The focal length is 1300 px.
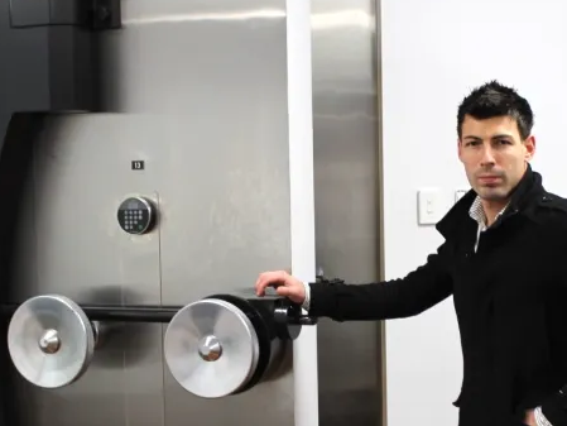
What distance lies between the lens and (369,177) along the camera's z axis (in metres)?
3.85

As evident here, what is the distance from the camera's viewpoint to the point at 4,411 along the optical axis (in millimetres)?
3324

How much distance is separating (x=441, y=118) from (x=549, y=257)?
1.35 m

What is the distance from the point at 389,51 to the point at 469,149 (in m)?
1.23

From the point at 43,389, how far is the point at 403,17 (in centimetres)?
149

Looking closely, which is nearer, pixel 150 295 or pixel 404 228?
pixel 150 295

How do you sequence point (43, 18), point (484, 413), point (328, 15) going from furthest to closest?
point (328, 15) > point (43, 18) > point (484, 413)

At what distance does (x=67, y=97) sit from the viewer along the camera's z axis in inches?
123

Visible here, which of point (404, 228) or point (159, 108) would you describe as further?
point (404, 228)

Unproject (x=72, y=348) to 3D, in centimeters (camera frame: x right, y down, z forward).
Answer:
(-50, 32, 310)

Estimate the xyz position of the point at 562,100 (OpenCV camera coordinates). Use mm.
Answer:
(848, -342, 3946)

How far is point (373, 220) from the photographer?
12.6 feet

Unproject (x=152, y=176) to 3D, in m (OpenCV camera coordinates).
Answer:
(-0.32, -0.09, 3.20)

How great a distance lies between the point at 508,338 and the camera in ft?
8.54

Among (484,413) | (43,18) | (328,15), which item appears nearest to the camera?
(484,413)

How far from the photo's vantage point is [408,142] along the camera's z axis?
384 cm

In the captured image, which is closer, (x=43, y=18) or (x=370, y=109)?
(x=43, y=18)

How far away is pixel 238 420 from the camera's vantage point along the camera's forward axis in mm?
3151

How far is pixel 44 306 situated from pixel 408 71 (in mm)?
1342

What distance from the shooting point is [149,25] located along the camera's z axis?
3.18m

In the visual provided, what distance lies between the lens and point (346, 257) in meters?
3.84

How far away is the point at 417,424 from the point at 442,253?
3.66 feet

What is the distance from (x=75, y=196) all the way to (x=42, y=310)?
314mm
